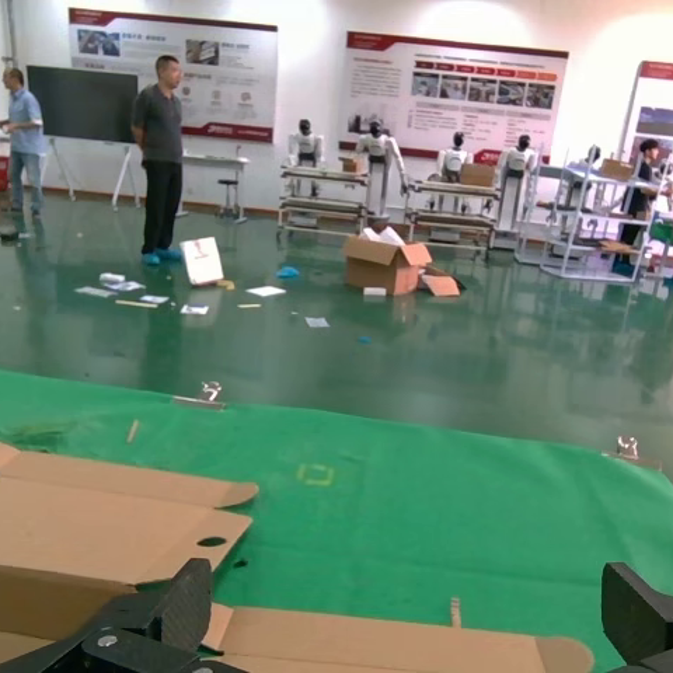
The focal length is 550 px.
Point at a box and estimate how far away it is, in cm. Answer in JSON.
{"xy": [376, 265], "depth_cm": 406.7}
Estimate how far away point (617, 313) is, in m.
4.261
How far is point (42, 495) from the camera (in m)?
0.518
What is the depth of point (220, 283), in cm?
404.0
